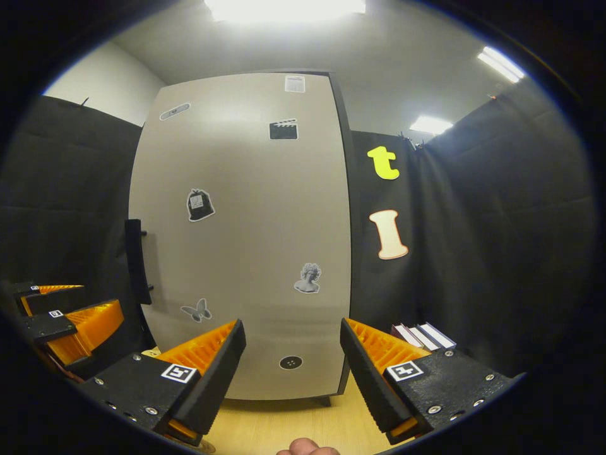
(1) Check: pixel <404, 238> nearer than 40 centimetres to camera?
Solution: no
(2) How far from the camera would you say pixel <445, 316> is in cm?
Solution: around 71.0 centimetres
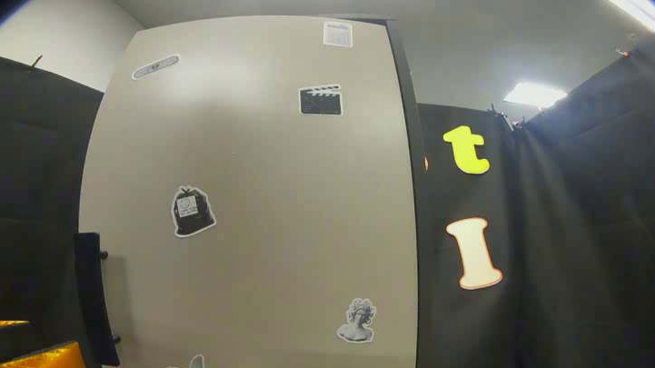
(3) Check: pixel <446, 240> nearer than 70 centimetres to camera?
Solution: no
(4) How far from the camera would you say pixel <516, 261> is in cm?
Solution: around 87.3 centimetres
